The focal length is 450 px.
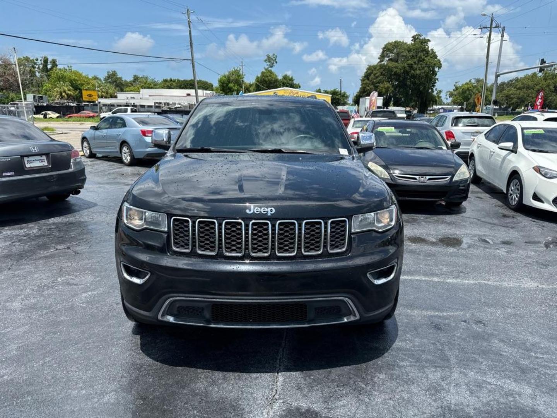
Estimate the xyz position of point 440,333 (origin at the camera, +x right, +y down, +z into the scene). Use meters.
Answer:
(1.25, 0.96, 3.45)

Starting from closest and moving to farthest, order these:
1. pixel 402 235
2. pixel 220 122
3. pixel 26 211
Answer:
pixel 402 235 < pixel 220 122 < pixel 26 211

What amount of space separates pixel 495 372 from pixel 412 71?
65850 mm

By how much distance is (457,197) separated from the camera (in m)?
7.50

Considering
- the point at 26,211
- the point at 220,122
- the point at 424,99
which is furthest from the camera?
the point at 424,99

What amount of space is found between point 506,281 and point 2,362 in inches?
178

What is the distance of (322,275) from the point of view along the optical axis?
2.58 metres

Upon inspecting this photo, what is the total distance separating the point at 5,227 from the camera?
6410mm

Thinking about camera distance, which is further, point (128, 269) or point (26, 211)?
point (26, 211)

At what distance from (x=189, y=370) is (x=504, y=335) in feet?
7.81

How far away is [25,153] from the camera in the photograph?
646 cm

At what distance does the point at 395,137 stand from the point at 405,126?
1.45ft

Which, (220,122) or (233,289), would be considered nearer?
(233,289)

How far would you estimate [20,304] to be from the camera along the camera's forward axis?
388 cm

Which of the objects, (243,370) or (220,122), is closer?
(243,370)

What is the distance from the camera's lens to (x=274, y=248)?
104 inches

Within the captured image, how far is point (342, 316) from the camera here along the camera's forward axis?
2705mm

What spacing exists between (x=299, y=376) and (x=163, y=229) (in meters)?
1.27

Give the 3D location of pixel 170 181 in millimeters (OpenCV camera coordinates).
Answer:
(-736, -189, 3053)

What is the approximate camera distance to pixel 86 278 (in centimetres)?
449

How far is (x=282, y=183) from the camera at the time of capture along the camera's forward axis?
293 cm

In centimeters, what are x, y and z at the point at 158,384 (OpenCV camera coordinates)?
(-75, 109, 276)

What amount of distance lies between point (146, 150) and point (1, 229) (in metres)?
6.85
